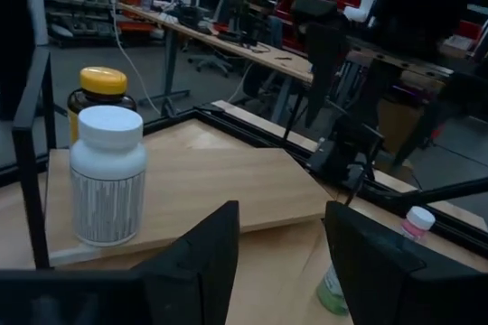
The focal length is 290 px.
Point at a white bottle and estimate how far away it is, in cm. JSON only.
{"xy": [107, 152], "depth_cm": 24.5}
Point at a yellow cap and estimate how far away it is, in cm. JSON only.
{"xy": [104, 80], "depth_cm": 30.8}
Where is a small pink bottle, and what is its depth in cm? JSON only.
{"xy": [418, 221], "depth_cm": 46.7}
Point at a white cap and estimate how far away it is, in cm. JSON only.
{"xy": [109, 123], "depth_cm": 24.3}
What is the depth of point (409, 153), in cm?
22.4
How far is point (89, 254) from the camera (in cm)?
28.5
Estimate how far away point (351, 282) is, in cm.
8.5
